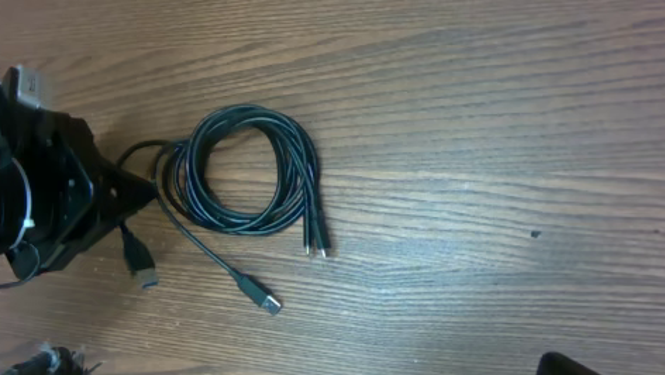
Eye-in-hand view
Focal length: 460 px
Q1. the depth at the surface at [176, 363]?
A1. About 36.9 centimeters

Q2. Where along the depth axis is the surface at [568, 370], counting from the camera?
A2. About 8.5 centimeters

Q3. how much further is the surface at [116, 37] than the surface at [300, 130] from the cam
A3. About 8.3 centimeters

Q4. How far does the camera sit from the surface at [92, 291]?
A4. About 40.0 centimeters

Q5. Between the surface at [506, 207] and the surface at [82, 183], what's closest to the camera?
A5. The surface at [82, 183]

